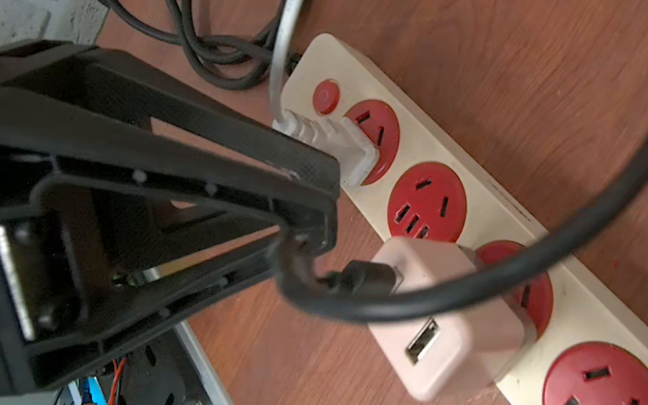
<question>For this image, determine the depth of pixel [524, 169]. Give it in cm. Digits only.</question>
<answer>18.8</answer>
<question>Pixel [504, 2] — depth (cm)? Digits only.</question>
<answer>20.5</answer>
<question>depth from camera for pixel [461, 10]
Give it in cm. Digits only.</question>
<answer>22.0</answer>
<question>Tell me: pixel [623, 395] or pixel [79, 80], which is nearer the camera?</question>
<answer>pixel [623, 395]</answer>
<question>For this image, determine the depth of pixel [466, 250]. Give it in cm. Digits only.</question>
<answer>16.5</answer>
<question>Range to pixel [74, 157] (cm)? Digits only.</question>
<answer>12.7</answer>
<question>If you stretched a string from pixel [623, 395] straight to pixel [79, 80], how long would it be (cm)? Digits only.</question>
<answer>17.7</answer>
